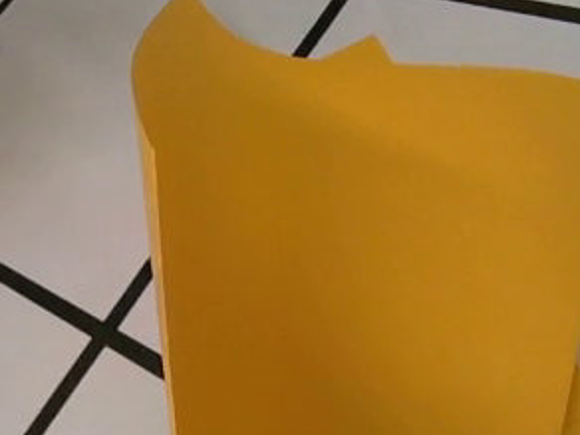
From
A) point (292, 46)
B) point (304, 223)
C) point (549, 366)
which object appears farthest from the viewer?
point (292, 46)

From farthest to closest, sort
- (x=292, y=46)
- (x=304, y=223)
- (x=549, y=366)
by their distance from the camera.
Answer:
1. (x=292, y=46)
2. (x=304, y=223)
3. (x=549, y=366)

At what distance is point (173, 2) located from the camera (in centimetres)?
20.2

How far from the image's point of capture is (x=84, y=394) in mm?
147

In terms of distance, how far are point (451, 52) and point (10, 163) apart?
0.105m

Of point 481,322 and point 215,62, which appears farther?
point 215,62

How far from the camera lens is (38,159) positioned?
0.186 m

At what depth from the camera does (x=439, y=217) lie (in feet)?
0.472

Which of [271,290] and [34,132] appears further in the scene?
[34,132]

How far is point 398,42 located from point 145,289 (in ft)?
0.245

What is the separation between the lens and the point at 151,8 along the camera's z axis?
20.4 centimetres

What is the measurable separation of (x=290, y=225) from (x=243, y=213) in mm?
11

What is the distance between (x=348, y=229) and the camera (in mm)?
147

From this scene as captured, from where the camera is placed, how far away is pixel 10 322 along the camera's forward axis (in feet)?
0.529

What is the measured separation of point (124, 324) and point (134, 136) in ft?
0.161

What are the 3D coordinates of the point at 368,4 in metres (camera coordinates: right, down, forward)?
(0.017, -0.047, 0.182)

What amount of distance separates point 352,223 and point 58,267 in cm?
6.5

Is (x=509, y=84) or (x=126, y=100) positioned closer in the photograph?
(x=509, y=84)

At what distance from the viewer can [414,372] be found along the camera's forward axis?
130 millimetres

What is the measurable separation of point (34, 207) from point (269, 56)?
0.064 m

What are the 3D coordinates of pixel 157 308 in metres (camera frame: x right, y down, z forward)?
(-0.026, 0.018, 0.153)

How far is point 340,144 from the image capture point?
0.159 meters

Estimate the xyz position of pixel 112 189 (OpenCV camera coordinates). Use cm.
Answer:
(-4.0, -0.6, 17.4)
